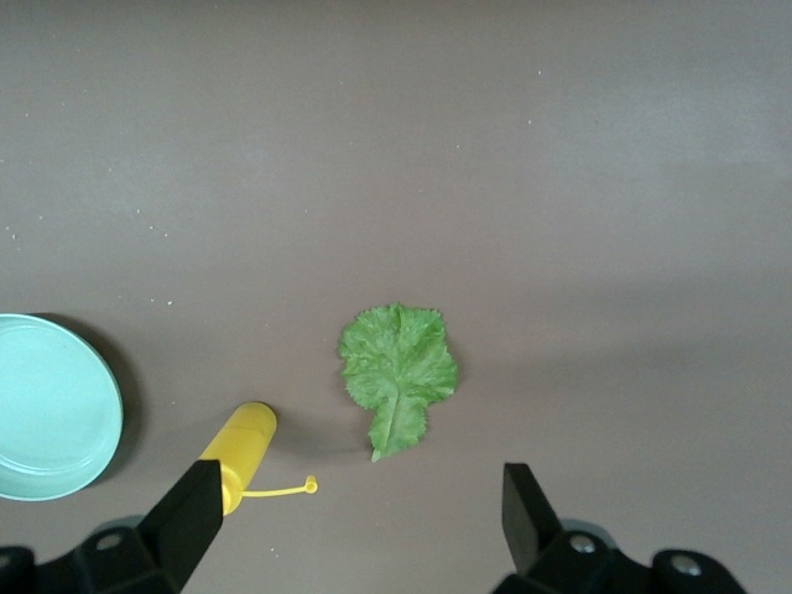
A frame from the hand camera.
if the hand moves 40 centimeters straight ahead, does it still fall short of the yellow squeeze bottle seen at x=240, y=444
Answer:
Nope.
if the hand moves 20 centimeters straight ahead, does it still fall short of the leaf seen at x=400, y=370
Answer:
Yep.
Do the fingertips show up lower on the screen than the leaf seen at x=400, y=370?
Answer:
Yep.
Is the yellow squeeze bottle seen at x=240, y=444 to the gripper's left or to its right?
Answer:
To grasp the yellow squeeze bottle seen at x=240, y=444, the jaws have to slide left.
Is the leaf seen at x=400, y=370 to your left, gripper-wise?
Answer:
Nope.
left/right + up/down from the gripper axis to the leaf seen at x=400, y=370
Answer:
The alignment correction needed for the leaf seen at x=400, y=370 in the gripper's frame is 1.5 centimeters right and 5.2 centimeters down.
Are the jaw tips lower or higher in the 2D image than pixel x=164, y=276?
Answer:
In the 2D image, the jaw tips appear lower than pixel x=164, y=276.
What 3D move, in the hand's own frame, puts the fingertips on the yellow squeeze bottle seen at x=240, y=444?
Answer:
The fingertips will meet the yellow squeeze bottle seen at x=240, y=444 after a gripper-frame move of 12.6 centimeters left, 9.8 centimeters down and 24.8 centimeters forward.
